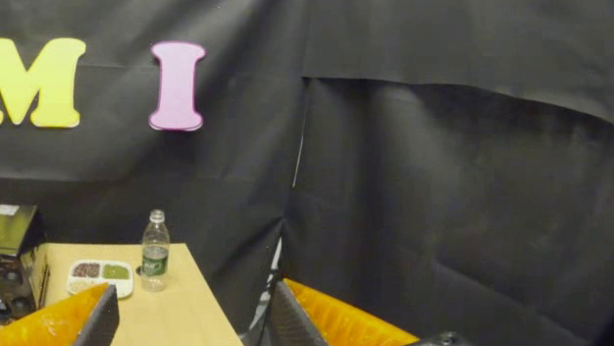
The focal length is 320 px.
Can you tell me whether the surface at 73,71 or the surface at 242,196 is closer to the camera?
the surface at 73,71

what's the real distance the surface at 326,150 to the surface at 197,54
0.505 m

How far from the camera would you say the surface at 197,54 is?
0.836 m

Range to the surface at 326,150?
0.975 m

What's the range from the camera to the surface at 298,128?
1.079 m

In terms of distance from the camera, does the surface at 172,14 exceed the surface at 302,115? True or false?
false

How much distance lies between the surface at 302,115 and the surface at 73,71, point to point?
0.745 m

